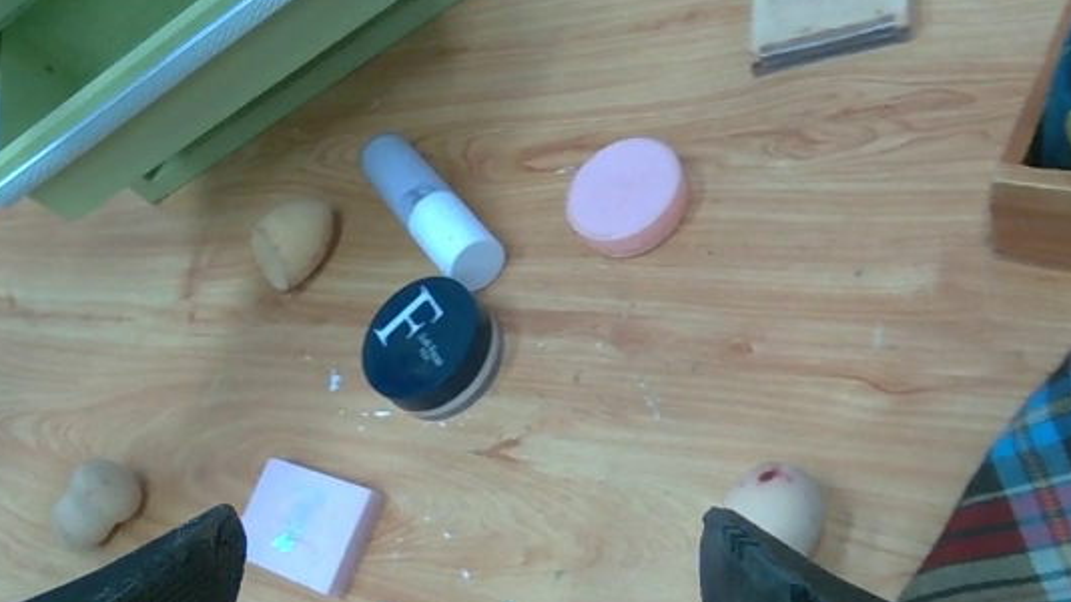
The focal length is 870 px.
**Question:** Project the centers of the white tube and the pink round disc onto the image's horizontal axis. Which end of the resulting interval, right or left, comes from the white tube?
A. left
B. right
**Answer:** A

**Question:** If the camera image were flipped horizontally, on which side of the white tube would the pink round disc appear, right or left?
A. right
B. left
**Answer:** B

